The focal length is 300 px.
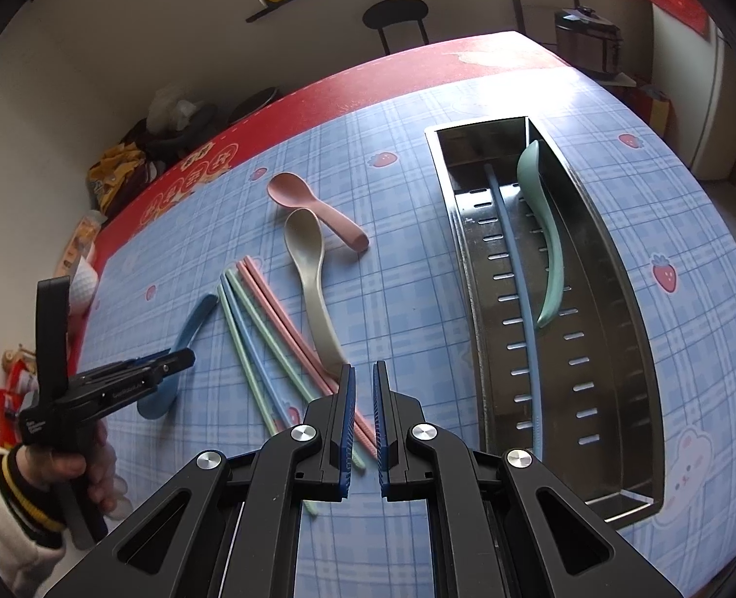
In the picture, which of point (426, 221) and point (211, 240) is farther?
point (211, 240)

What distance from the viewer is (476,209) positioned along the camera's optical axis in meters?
0.214

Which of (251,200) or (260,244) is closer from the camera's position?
(260,244)

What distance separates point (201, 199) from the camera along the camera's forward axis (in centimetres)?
40.2

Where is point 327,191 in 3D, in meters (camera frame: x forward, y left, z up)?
(0.287, 0.040, 0.108)

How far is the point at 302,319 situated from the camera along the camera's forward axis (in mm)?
228

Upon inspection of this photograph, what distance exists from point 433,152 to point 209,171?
1.378 ft

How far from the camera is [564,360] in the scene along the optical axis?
14.8cm

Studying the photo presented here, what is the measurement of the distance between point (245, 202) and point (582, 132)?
1.287ft

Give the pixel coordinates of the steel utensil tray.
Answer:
(627, 293)

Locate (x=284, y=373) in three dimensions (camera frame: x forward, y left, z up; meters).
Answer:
(0.213, 0.062, -0.055)

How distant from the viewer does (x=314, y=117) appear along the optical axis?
0.383m

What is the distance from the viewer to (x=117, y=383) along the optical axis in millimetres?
147

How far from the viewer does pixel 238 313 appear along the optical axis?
0.823ft

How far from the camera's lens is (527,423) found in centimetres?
14.1

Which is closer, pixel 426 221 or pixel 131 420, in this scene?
pixel 426 221

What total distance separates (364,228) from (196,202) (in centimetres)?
32.3

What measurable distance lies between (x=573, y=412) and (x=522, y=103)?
0.314 m
